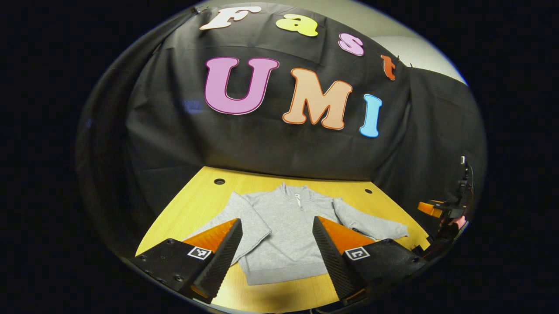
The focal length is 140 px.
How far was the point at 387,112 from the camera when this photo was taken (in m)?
0.596

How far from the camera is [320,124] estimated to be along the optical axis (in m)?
0.602

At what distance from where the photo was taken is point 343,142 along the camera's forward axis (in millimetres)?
650

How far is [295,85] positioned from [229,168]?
53.9cm

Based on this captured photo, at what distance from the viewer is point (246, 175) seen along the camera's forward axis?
0.657m

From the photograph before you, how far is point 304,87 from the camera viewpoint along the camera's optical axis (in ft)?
1.689

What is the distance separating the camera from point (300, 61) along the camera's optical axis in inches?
17.90

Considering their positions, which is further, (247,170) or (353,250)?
(247,170)

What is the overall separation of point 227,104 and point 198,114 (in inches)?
6.00

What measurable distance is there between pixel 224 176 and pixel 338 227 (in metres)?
0.588

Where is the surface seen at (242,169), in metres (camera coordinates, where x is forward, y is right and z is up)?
(0.679, -0.183, -0.054)

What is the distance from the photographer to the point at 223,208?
40.9 centimetres

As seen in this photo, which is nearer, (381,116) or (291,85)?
(291,85)

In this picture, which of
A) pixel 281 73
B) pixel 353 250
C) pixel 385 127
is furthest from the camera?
pixel 385 127

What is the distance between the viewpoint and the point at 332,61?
18.04 inches

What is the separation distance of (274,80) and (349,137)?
1.543ft

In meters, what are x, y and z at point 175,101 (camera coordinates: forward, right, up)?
(0.462, -0.480, 0.309)

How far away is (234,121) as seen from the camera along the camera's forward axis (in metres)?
0.562

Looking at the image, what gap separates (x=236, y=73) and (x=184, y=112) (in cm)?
31.2

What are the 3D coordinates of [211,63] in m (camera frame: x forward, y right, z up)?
(0.411, -0.294, 0.479)

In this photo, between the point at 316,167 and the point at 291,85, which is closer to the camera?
the point at 291,85

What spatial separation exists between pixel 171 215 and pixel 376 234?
0.695 metres

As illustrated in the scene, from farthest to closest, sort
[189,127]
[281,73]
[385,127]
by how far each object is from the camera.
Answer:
[385,127]
[189,127]
[281,73]
